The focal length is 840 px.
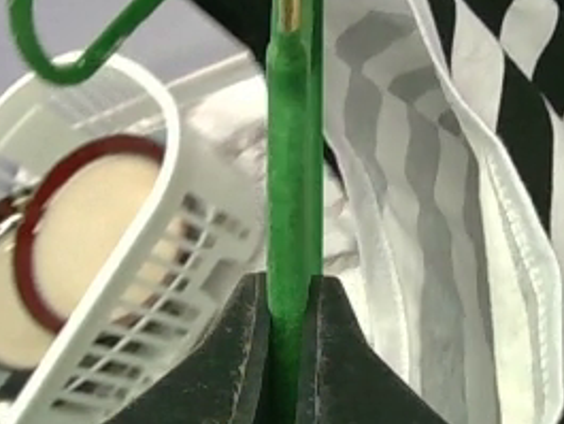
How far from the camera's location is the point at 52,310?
2.635 ft

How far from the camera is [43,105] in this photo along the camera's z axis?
2.879 feet

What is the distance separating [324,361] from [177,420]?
23mm

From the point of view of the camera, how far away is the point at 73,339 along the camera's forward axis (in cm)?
66.1

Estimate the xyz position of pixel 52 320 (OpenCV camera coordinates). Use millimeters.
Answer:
(-213, 101, 795)

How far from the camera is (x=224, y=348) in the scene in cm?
10.9

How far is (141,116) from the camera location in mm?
846

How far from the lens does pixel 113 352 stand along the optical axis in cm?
71.7

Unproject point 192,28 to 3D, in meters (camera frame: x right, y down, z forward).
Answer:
(-0.096, -0.198, 0.904)

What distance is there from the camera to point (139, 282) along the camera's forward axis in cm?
70.7

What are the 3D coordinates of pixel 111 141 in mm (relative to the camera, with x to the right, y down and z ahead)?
(-166, -69, 827)

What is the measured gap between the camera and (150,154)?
2.654 ft

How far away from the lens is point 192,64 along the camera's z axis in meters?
0.964
